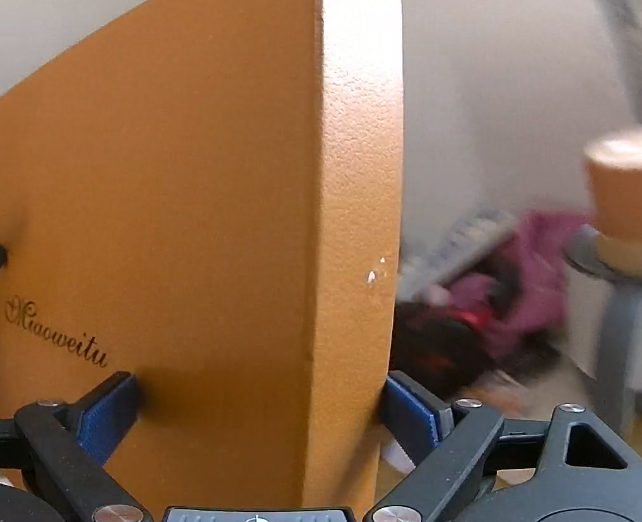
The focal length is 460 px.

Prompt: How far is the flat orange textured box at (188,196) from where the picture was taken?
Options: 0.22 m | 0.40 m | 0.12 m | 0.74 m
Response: 0.12 m

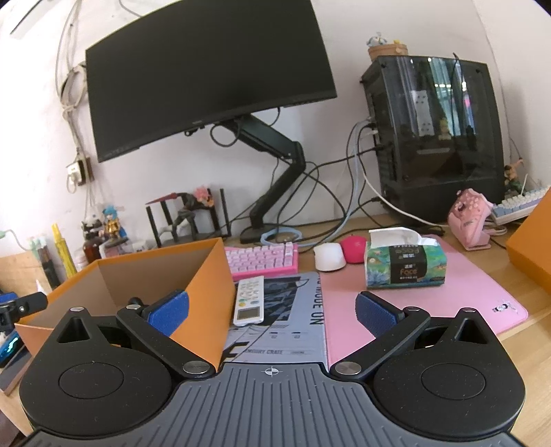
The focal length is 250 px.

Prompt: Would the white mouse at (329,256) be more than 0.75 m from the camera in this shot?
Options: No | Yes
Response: No

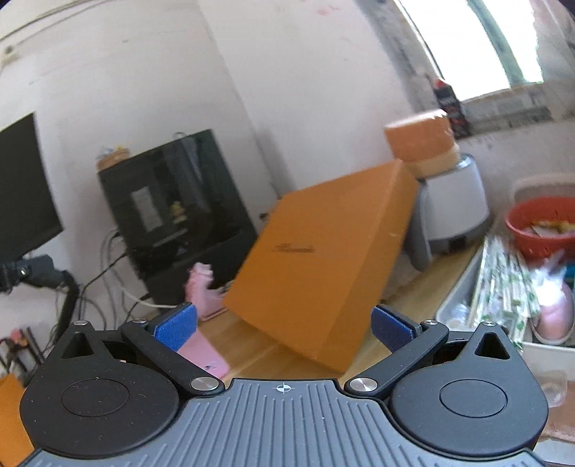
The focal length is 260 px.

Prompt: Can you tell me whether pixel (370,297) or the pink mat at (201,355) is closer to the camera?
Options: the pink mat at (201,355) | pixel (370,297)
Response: pixel (370,297)

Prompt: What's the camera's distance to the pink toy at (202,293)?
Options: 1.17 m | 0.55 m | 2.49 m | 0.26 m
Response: 0.55 m

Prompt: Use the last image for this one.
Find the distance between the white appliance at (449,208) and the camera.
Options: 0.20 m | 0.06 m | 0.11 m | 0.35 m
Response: 0.35 m

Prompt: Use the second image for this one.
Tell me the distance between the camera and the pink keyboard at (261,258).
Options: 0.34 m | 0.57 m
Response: 0.57 m

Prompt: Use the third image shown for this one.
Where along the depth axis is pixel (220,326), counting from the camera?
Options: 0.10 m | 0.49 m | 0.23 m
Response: 0.49 m

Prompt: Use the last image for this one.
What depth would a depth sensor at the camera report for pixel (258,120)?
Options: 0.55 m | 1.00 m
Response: 1.00 m

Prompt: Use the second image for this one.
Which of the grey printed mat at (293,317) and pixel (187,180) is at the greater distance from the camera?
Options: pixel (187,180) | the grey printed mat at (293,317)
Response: pixel (187,180)

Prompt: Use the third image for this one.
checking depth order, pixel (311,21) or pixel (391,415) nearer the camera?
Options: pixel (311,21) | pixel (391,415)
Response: pixel (391,415)

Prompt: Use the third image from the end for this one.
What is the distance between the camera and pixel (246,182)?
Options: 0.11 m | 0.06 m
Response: 0.11 m

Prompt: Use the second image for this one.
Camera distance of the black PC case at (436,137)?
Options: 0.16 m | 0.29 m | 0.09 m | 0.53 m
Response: 0.53 m

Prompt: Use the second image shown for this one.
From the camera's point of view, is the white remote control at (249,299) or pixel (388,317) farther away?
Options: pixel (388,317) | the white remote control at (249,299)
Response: the white remote control at (249,299)

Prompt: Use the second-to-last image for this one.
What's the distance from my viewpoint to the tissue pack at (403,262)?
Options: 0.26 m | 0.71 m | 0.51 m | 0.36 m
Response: 0.36 m

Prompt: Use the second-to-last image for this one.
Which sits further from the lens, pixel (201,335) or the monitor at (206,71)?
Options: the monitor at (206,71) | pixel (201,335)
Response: the monitor at (206,71)

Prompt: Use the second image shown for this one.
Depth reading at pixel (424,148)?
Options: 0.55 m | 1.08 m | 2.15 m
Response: 0.55 m

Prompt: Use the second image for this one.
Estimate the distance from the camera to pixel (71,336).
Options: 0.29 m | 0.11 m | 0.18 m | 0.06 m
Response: 0.06 m

